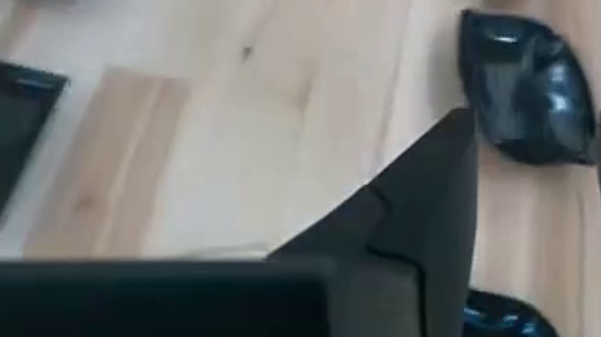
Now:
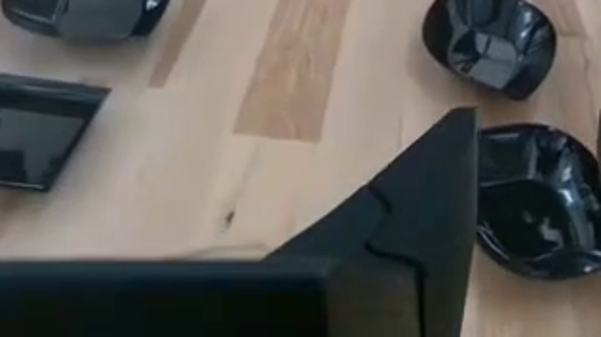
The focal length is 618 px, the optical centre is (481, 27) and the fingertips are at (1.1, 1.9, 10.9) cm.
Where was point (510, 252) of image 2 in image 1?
[489, 131]
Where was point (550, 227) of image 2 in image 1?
[530, 118]
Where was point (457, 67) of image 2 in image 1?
out of view
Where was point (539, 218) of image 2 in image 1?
[524, 110]
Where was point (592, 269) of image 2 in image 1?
[561, 161]
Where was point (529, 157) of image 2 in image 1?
[524, 52]
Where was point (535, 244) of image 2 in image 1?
[513, 130]
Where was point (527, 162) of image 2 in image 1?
[521, 56]
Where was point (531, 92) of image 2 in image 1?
out of view
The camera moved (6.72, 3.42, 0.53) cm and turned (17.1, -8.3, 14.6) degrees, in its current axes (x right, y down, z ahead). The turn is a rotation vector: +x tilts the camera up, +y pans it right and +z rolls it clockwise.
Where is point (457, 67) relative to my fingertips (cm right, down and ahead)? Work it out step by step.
Same point in image 1: out of view, so can't triangulate
Depth by eye: about 37.1 cm
Right of the camera = (x - centre x) * depth / focal length = (457 - 481) * 37.1 / 618 = -1.4 cm
Down from the camera = (y - centre y) * depth / focal length = (67 - 27) * 37.1 / 618 = 2.4 cm
From the fingertips = (right, down, depth) - fingertips = (-1.4, 2.4, 37.1) - (1.1, 1.9, 10.9) = (-2.5, 0.5, 26.2) cm
Would the fingertips close on that exact spot? no
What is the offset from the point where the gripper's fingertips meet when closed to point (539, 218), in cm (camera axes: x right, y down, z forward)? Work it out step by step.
Same point in image 1: (524, 110)
Lens distortion: small
Without the rotation = (524, 110) rotated by (-17.1, 8.3, -14.6) degrees = (671, 287)
Shift in x = 671 - 539 = 132 px
Pixels from centre = 671 - 481 = 190 px
Depth = (focal length * move right - pixels from centre * move ahead) / shift = (618 * 6.72 - 190 * 0.53) / 132 = (4152.96 - 100.7) / 132 = 4052.26 / 132 = 30.7 cm
Right of the camera = (x - centre x) * depth / focal length = (539 - 481) * 30.7 / 618 = 2.9 cm
Down from the camera = (y - centre y) * depth / focal length = (218 - 27) * 30.7 / 618 = 9.5 cm
From the fingertips = (right, down, depth) - fingertips = (2.9, 9.5, 30.7) - (1.1, 1.9, 10.9) = (1.8, 7.6, 19.8) cm
Would the fingertips close on that exact spot? no
